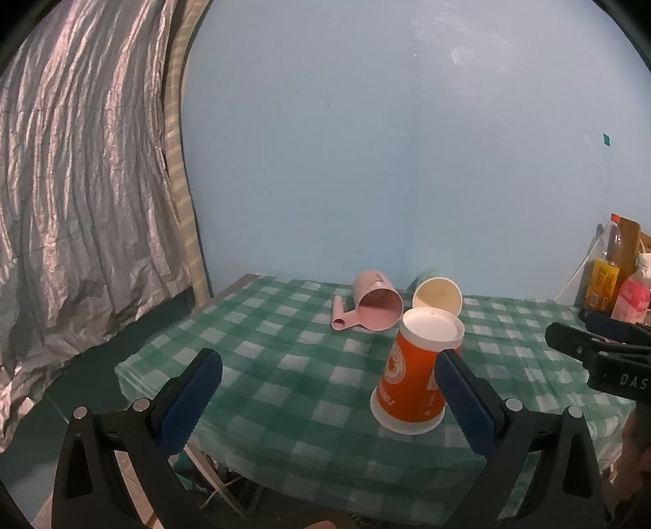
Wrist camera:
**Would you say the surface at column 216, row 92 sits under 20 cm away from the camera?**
no

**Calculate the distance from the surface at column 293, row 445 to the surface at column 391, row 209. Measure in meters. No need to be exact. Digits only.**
0.45

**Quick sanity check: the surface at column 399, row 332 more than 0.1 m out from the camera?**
yes

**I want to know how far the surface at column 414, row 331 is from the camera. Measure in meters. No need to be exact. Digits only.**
0.20

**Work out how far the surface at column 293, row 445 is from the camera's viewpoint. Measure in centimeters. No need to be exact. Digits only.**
20

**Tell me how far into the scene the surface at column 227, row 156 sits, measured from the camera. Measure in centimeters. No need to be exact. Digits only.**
55

